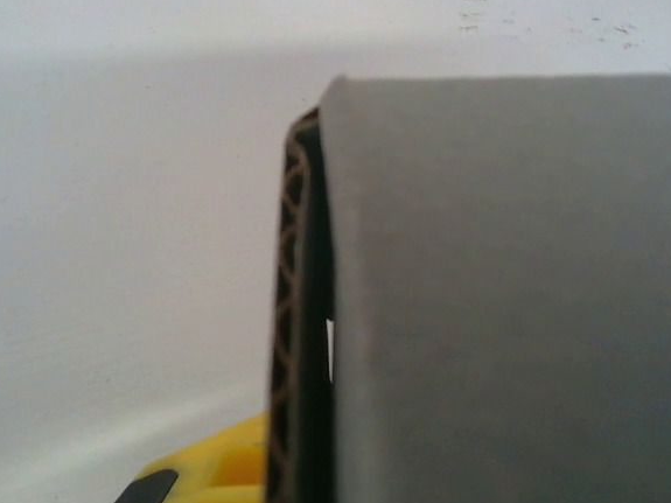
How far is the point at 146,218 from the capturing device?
18.6 cm

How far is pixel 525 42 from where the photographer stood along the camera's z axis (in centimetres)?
31.9

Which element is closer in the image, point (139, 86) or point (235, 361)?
point (235, 361)

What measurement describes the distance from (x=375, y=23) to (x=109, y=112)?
164mm

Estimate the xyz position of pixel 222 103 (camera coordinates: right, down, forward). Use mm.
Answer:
(-54, -71, 218)

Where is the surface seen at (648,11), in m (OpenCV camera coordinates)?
(0.269, -0.206, 0.394)

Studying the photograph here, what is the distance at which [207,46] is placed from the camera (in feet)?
0.744

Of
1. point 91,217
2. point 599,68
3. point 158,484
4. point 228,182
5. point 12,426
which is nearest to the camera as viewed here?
point 158,484

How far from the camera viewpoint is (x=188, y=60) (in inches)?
8.67

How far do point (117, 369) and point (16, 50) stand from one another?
0.144m

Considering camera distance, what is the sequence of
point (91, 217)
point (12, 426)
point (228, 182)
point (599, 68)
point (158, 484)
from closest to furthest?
point (158, 484) → point (12, 426) → point (91, 217) → point (228, 182) → point (599, 68)

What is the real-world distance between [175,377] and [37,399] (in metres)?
0.045

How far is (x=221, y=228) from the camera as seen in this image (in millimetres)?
196

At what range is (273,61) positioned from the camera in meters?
0.238

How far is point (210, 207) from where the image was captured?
19.8 centimetres

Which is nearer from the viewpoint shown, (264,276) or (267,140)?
(264,276)

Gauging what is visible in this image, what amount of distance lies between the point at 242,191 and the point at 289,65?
0.081 m

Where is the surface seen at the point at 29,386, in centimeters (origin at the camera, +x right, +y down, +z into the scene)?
(-10.4, 4.6, 15.3)

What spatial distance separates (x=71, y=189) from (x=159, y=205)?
34 millimetres

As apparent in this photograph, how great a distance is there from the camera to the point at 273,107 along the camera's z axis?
22.8 cm

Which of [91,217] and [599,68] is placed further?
[599,68]

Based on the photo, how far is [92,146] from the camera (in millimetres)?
189

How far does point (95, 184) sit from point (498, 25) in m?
0.281
